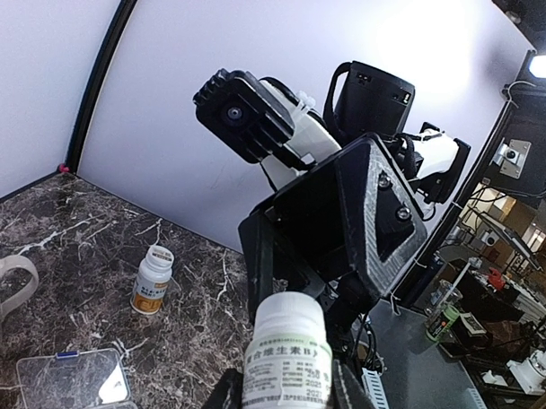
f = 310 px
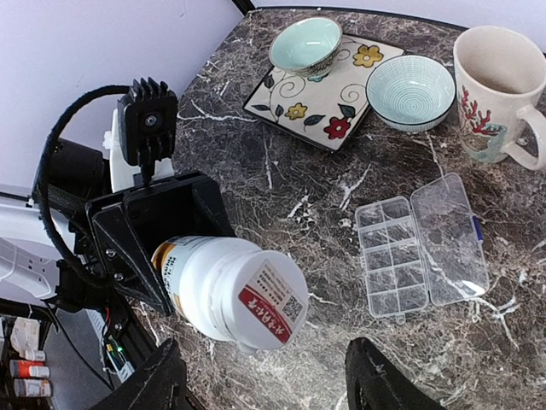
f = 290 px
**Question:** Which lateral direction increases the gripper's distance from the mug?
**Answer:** left

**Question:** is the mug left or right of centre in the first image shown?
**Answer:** left

